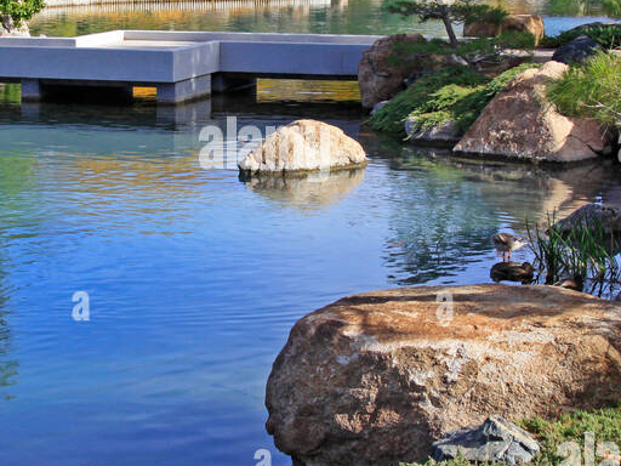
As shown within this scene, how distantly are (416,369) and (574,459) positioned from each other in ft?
4.84

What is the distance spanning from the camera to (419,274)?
471 inches

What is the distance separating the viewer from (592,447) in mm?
6331

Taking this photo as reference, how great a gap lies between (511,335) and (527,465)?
1.74m

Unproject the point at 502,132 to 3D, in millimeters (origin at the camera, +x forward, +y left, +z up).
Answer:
(17949, -2531, 1323)

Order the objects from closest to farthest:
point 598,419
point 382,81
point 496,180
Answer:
point 598,419, point 496,180, point 382,81

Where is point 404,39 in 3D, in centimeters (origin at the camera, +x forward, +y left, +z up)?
(2118, -146, 302)

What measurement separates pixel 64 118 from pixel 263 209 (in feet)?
25.0

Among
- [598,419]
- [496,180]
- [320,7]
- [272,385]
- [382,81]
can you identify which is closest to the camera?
[598,419]

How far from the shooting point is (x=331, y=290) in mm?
11368

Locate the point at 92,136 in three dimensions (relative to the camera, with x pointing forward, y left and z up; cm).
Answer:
(1961, 317, 141)

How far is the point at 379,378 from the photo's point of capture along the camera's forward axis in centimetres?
756

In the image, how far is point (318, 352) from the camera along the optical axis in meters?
7.82

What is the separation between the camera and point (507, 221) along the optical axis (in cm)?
1418

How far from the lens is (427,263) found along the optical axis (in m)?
12.4

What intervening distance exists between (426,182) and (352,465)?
8.96 metres

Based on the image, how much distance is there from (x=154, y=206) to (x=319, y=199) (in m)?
1.91

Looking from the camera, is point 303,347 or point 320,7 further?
point 320,7

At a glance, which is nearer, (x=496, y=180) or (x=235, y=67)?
(x=496, y=180)

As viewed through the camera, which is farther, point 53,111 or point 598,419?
point 53,111

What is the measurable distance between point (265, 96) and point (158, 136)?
497 centimetres

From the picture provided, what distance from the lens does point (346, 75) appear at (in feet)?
74.8

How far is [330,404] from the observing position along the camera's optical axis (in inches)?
302
